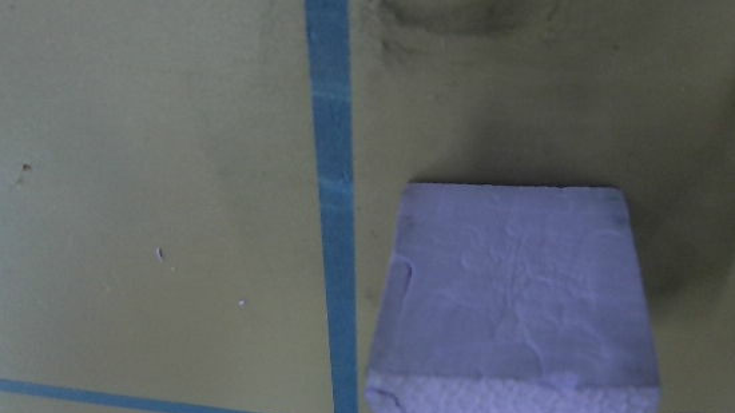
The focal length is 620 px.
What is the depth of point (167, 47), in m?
0.153
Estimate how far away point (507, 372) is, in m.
0.122
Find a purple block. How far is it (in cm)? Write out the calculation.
Location: (515, 336)
Edge pixels: (373, 336), (655, 357)
Size in pixels = sqrt((655 - 373)^2 + (357 - 336)^2) = 283 px
Real size ≈ 5.8 cm
Depth = focal length * real size / size in pixels = 620 * 5.8 / 283 = 12.7 cm
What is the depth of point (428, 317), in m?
0.133
